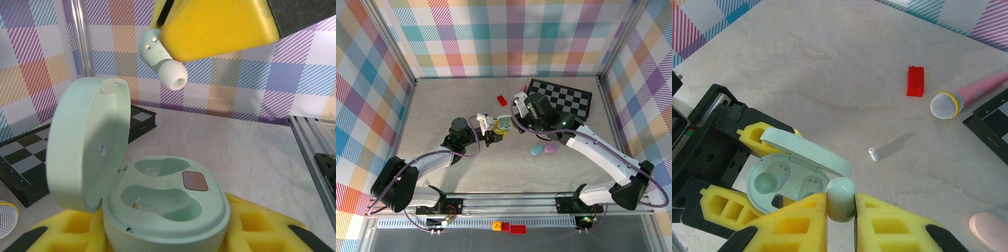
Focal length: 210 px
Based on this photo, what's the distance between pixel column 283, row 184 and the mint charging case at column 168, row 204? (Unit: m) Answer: 0.416 meters
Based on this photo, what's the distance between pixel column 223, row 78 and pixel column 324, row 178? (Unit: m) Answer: 0.395 meters
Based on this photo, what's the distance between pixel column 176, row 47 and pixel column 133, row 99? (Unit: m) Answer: 0.756 meters
